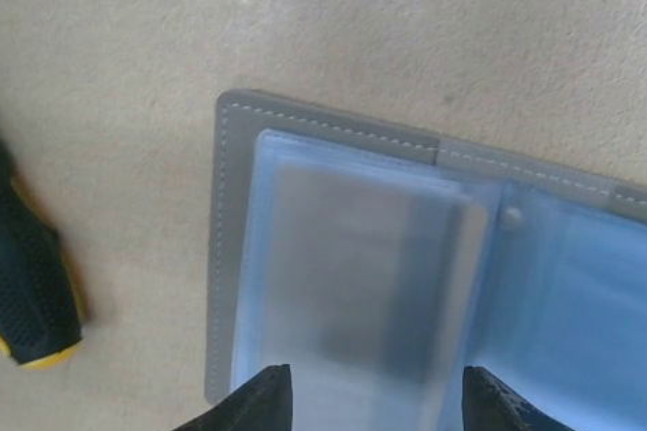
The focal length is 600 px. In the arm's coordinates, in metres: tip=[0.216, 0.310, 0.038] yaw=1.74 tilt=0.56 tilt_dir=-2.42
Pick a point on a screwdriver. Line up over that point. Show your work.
Screwdriver: at (7, 263)
Going straight down, the gripper lands at: (401, 348)
Error right in the picture ≈ -0.115 m
Error up in the picture ≈ 0.021 m
Picture right, in the arm's axes = (cos(yaw), sin(yaw)) = (cos(1.74), sin(1.74)) = (-0.168, 0.986)
Picture up, in the arm's axes = (-sin(yaw), cos(yaw)) = (-0.986, -0.168)
Move = error right × picture right + error up × picture up = -0.115 × (-0.168, 0.986) + 0.021 × (-0.986, -0.168) = (-0.001, -0.117) m
Goal = tip + move = (0.216, 0.310) + (-0.001, -0.117) = (0.215, 0.193) m
Distance to move = √((-0.001)² + (-0.117)²) = 0.117 m
Lined up to begin with (within 0.02 m)? 0.117 ≥ 0.02, so no
